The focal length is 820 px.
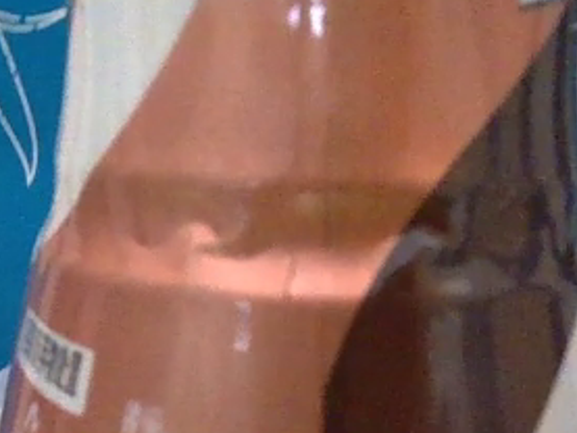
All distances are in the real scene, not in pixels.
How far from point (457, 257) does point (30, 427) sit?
0.114 ft

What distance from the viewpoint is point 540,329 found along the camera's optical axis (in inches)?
2.29

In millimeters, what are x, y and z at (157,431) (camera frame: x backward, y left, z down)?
(-54, 9, 15)

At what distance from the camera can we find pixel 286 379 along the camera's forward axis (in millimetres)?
53

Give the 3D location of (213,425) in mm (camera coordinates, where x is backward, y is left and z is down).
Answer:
(-53, 5, 14)

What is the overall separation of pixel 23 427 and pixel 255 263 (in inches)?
0.94

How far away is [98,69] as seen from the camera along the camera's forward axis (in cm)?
6.6

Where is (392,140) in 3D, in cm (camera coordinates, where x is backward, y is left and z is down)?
(-5.7, -0.7, -0.5)

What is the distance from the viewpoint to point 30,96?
383 mm

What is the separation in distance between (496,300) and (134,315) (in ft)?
0.083

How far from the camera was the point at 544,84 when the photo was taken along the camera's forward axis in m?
0.063

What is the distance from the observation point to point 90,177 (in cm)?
6.4

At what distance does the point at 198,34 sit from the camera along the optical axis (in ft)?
0.198

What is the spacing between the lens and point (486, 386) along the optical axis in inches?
2.17

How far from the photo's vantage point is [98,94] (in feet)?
0.215

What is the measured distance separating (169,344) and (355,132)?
0.063 feet

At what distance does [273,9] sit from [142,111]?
12 millimetres

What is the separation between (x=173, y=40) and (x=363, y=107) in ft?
0.049
